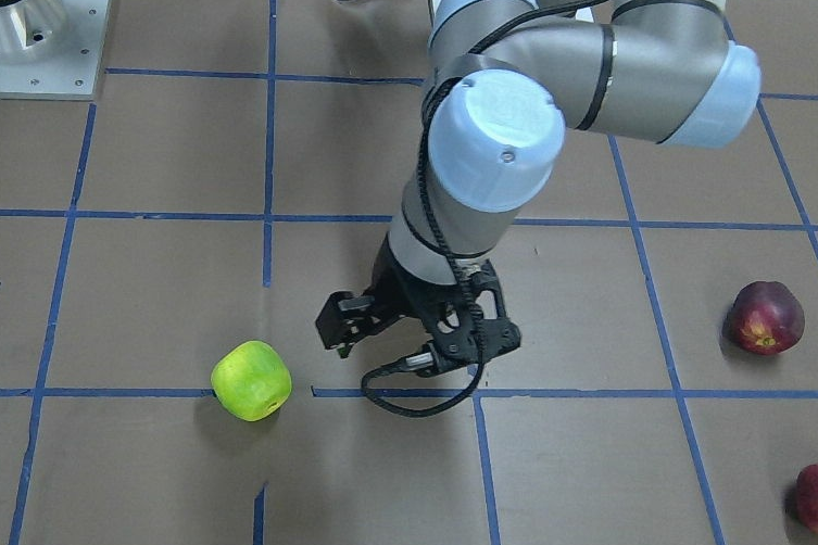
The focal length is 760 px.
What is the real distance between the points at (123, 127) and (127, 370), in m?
0.360
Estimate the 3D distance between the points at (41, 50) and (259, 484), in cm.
68.6
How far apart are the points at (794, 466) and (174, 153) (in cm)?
83.5
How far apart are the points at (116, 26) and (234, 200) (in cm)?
36.7
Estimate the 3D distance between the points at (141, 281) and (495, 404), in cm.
44.3
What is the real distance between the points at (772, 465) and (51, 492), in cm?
78.4
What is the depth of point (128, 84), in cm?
107.0
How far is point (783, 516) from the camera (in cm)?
80.8
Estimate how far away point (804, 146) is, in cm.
108.0
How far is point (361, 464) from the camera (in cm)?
81.8
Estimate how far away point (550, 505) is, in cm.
80.3
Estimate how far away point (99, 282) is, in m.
0.911
